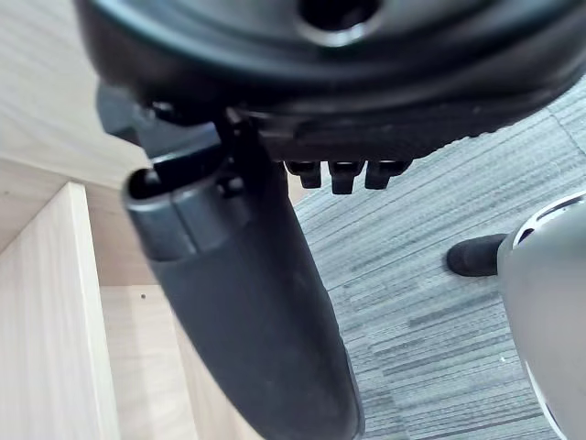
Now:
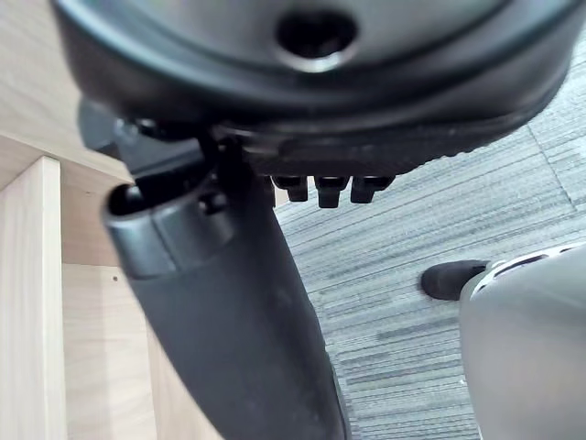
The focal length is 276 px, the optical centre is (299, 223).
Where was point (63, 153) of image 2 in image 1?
[86, 176]
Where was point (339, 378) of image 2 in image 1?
[375, 369]
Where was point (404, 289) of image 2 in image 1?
[430, 272]
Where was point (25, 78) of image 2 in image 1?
[45, 106]
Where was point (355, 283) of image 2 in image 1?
[379, 273]
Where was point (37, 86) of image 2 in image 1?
[57, 113]
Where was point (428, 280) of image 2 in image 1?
[455, 258]
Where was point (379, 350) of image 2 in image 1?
[412, 337]
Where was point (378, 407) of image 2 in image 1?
[419, 395]
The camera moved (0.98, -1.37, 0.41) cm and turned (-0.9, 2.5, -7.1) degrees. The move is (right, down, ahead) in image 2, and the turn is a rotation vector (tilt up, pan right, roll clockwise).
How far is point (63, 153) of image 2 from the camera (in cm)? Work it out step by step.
In image 1: (86, 176)
Lens distortion: small
Without the rotation = (86, 176) rotated by (0.9, -2.5, 7.1) degrees = (73, 142)
Parallax in y = 142 - 153 = -11 px
Pixels from centre = 142 - 223 = -81 px
Depth = (focal length * move down - pixels from centre * move ahead) / parallax = (276 * (-1.37) - (-81) * 0.41) / (-11) = (-378.12 - (-33.21)) / (-11) = -344.91 / (-11) = 31.4 cm
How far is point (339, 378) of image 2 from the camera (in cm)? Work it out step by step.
In image 1: (375, 369)
Lens distortion: small
Without the rotation = (375, 369) rotated by (0.9, -2.5, 7.1) degrees = (344, 370)
Parallax in y = 370 - 378 = -8 px, too small to triangulate
Depth: about 57.9 cm
